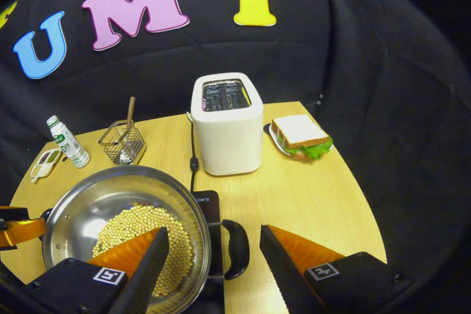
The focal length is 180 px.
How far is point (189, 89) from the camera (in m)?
0.664
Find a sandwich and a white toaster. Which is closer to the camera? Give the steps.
Sandwich: at (302, 136), depth ≈ 36.1 cm
White toaster: at (226, 132), depth ≈ 29.7 cm
Compare the depths: 29.7 < 36.1
Answer: white toaster
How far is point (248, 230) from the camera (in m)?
0.280
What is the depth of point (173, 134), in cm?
52.4
